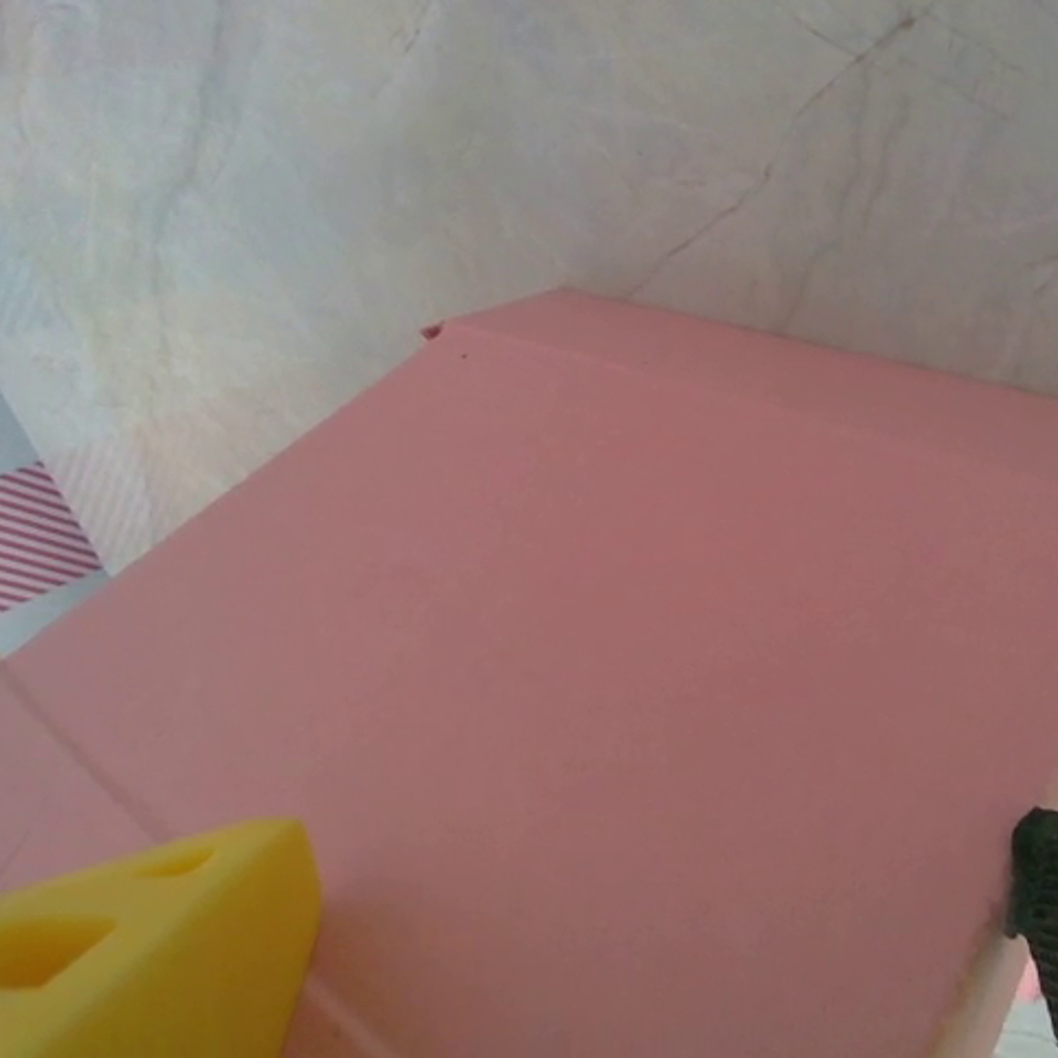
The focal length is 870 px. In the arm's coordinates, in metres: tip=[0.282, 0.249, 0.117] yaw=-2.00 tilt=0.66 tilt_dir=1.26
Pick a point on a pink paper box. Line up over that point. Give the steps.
Pink paper box: at (660, 651)
Spot straight below the gripper: (674, 855)
Error right in the image ≈ -0.019 m
Error up in the image ≈ 0.006 m
Image right, in the arm's axes = (cos(yaw), sin(yaw)) = (cos(-2.00), sin(-2.00)) = (-0.416, -0.909)
Image up, in the arm's axes = (-sin(yaw), cos(yaw)) = (0.909, -0.416)
Move = error right × image right + error up × image up = -0.019 × (-0.416, -0.909) + 0.006 × (0.909, -0.416) = (0.013, 0.015) m
Target = tip + move = (0.282, 0.249) + (0.013, 0.015) = (0.295, 0.264) m
Distance to move = √(0.013² + 0.015²) = 0.01985 m
Lined up already (within 0.02 m)? 0.01985 < 0.02, so yes
